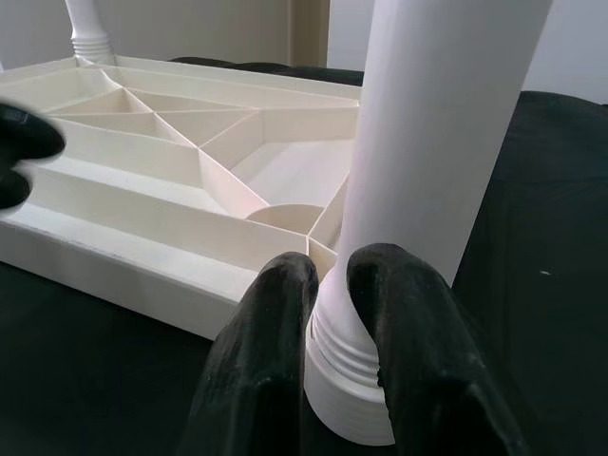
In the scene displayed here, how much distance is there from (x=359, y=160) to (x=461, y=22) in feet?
0.128

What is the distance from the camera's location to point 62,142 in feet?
0.499

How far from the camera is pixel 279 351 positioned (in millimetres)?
61

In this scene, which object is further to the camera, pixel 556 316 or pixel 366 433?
pixel 556 316

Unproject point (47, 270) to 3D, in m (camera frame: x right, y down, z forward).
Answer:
(-0.135, 0.024, 0.200)

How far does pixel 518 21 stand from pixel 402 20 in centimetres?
2.3

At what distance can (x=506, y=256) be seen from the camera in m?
0.240

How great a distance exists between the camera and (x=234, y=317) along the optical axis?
0.231 ft

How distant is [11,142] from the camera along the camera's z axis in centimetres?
14.5

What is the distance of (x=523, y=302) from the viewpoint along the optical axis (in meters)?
0.205

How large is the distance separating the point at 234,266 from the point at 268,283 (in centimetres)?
11.7

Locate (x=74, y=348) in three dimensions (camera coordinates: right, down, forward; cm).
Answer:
(-10.1, 5.5, 16.8)

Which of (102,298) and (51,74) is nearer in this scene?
(102,298)

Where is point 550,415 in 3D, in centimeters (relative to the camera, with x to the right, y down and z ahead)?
(9.5, 7.4, 14.7)

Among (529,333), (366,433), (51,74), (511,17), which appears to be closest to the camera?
(511,17)

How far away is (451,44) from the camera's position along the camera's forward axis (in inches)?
3.18

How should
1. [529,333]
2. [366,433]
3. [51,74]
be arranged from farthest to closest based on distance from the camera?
[51,74] > [529,333] > [366,433]

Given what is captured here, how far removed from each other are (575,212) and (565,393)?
0.194 metres

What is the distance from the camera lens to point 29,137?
0.146 meters

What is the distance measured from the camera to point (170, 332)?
0.178m

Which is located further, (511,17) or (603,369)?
(603,369)

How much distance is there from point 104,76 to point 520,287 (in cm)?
43.2

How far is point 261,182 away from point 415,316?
0.217 meters
